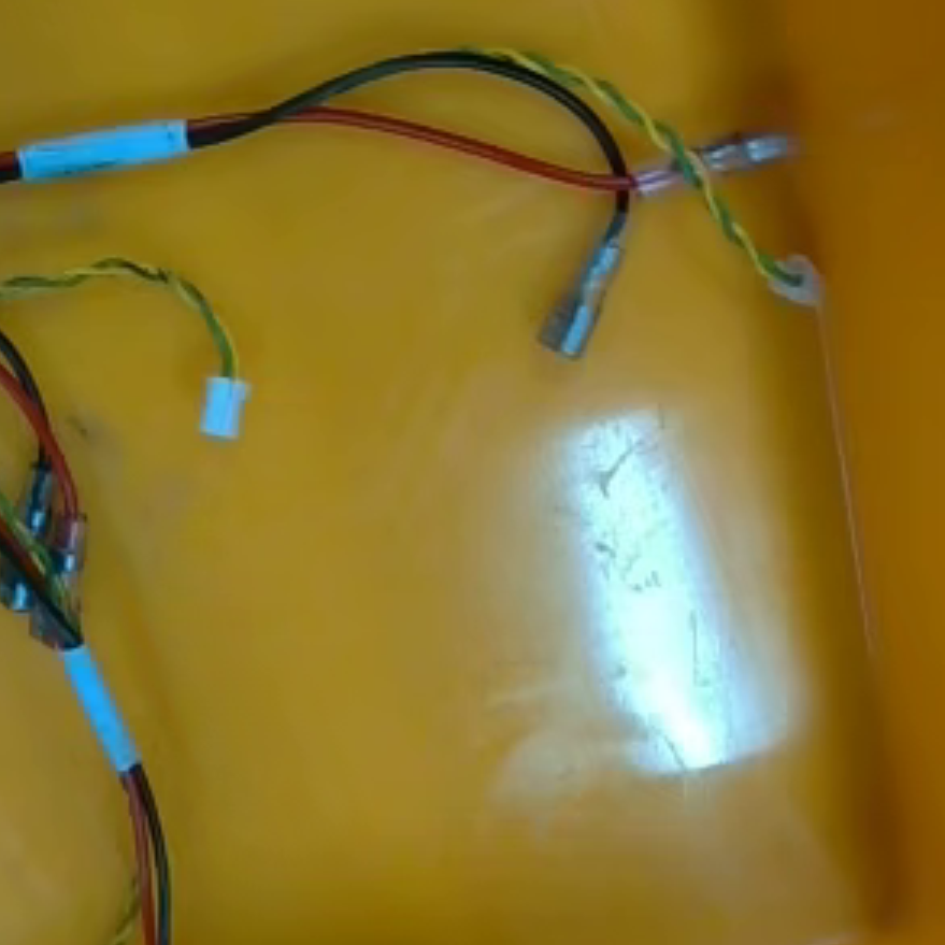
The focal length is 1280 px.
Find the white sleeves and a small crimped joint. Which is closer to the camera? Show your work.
White sleeves: at (101, 149), depth: about 16.8 cm
Small crimped joint: at (59, 549), depth: about 19.0 cm
Compare the depths: 16.8 < 19.0
Closer: white sleeves
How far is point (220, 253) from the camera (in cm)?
17.8
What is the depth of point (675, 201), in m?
0.179
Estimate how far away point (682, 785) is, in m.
0.217
